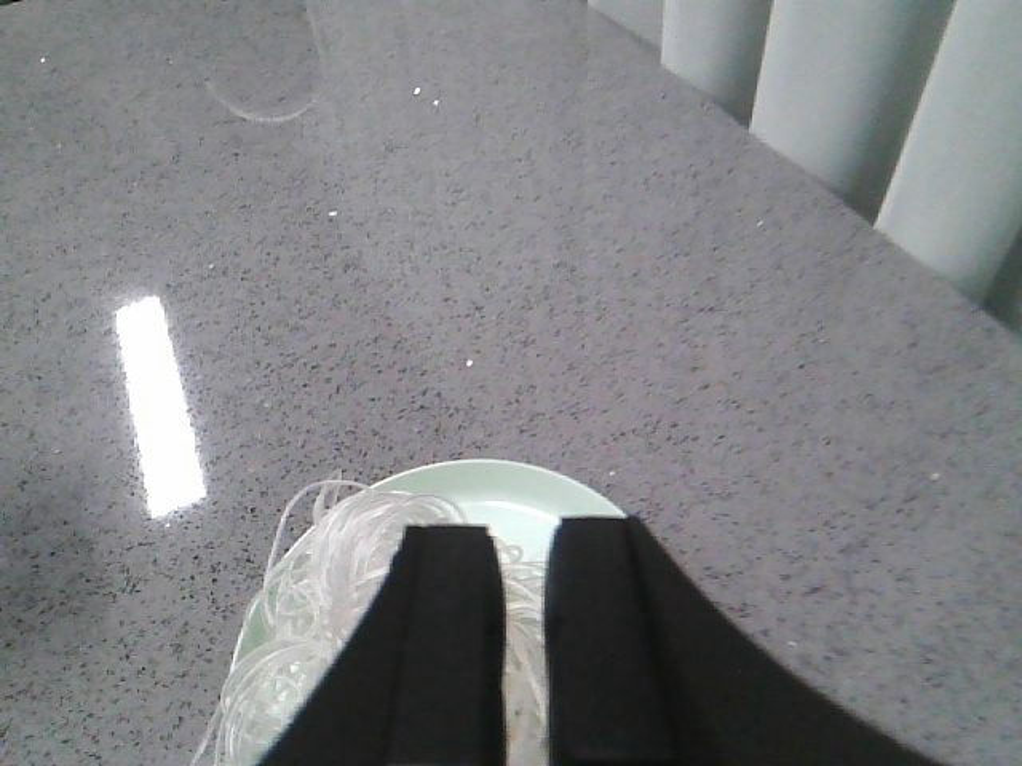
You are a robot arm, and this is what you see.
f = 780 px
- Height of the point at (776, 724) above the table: 10 inches.
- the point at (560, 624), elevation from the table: 9 inches.
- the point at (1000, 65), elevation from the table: 5 inches.
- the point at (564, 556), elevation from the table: 9 inches.
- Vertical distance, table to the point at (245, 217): 0 inches.
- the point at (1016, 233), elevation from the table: 1 inch.
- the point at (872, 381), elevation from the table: 0 inches.
